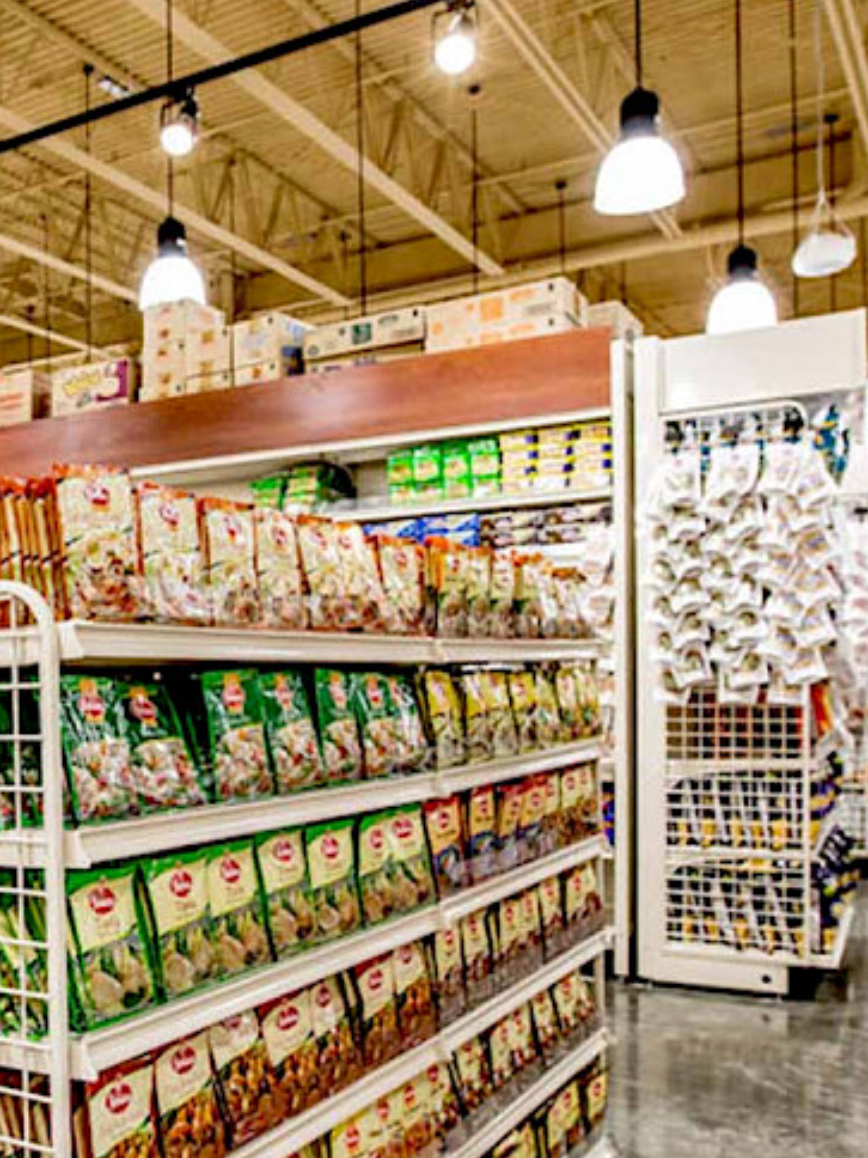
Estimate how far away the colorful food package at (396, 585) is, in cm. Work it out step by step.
Opposite edges: (395, 536), (408, 635)
Real span ≈ 20.4 cm
Apparent span = √((408 − 395)² + (635 − 536)²) = 100 px
Focal length ≈ 1110 px
Distance from the camera = focal length × real span ÷ apparent span = 1110 × 20.4 ÷ 100 = 226.4 cm
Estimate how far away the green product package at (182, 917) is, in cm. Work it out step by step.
Opposite edges: (171, 855), (194, 990)
Real span ≈ 20.0 cm
Apparent span = √((194 − 171)² + (990 − 855)²) = 137 px
Distance from the camera = focal length × real span ÷ apparent span = 1110 × 20.0 ÷ 137 = 162.0 cm
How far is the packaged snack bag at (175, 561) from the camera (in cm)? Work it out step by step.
Opposite edges: (163, 485), (181, 622)
Real span ≈ 20.9 cm
Apparent span = √((181 − 163)² + (622 − 485)²) = 138 px
Distance from the camera = focal length × real span ÷ apparent span = 1110 × 20.9 ÷ 138 = 168.1 cm
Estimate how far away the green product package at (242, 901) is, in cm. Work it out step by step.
Opposite edges: (223, 845), (243, 972)
Real span ≈ 20.1 cm
Apparent span = √((243 − 223)² + (972 − 845)²) = 129 px
Distance from the camera = focal length × real span ÷ apparent span = 1110 × 20.1 ÷ 129 = 173.0 cm
